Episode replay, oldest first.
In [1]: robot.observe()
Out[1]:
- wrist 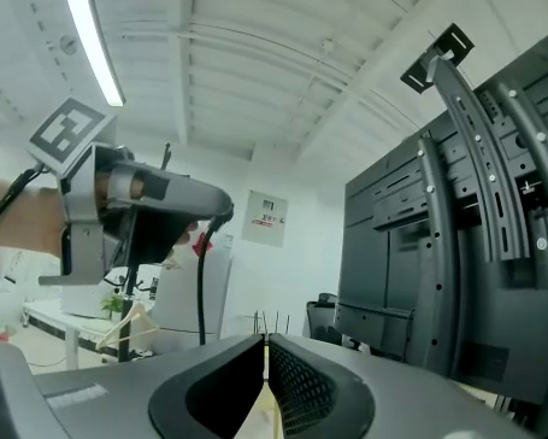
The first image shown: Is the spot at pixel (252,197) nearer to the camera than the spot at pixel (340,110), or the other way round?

the spot at pixel (340,110)

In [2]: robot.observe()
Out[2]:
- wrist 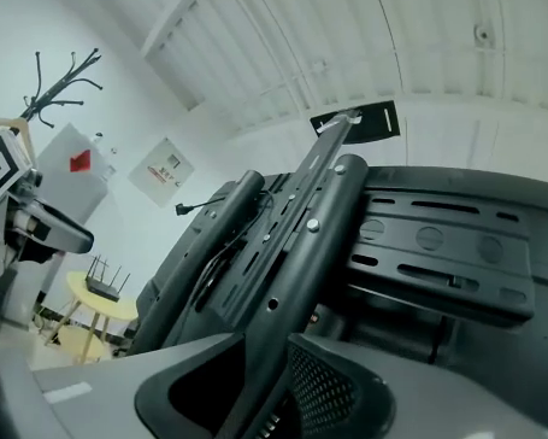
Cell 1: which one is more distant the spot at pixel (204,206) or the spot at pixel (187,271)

the spot at pixel (187,271)

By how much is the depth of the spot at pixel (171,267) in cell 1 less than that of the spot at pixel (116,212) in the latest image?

596 millimetres

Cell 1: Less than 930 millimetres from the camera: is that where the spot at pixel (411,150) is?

yes

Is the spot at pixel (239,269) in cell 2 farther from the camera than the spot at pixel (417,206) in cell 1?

no

